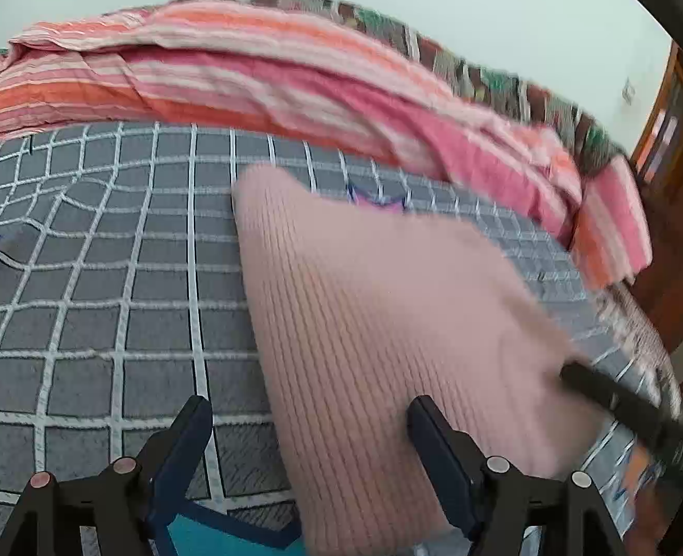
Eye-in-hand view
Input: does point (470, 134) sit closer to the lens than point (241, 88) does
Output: no
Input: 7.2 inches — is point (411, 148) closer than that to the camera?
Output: no
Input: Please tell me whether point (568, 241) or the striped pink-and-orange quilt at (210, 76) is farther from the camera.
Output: point (568, 241)
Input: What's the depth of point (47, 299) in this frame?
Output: 5.2 inches
